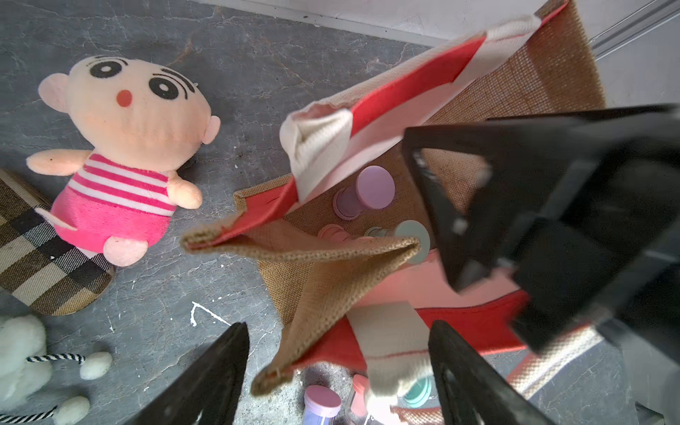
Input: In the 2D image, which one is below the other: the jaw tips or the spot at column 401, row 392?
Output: In the 2D image, the spot at column 401, row 392 is below the jaw tips.
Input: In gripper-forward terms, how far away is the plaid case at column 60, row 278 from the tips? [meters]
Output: The plaid case at column 60, row 278: 0.103m.
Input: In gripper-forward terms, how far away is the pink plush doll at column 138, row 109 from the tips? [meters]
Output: The pink plush doll at column 138, row 109: 0.155m.
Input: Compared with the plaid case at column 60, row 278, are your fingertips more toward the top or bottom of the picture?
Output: The fingertips are nearer the bottom of the picture than the plaid case at column 60, row 278.
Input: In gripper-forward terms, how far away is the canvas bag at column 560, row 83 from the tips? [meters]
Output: The canvas bag at column 560, row 83: 0.116m.
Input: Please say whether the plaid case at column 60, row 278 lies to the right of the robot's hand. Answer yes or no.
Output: No.
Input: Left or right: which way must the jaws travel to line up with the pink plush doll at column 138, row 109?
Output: Left, that's it.
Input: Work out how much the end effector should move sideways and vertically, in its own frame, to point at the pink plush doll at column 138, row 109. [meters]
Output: The gripper should go 0.173m to the left and 0.063m up.
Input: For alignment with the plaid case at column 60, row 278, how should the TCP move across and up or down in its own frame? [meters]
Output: To center the plaid case at column 60, row 278 on the tool axis, the gripper moves 0.256m to the left and 0.067m down.
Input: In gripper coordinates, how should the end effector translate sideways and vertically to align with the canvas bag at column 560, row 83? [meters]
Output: To line the gripper up with the canvas bag at column 560, row 83 in its own frame, it should move 0.151m to the right and 0.084m up.
